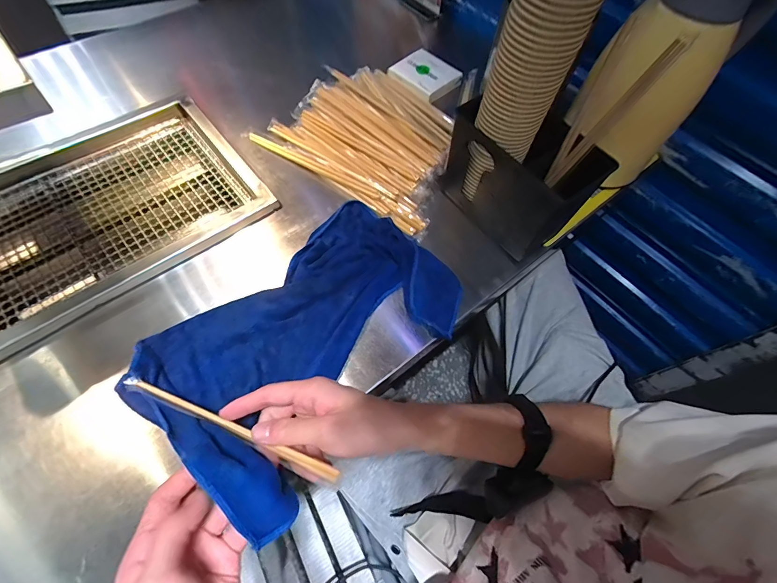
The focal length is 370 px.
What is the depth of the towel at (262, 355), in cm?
39.2
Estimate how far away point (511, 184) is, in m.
0.42
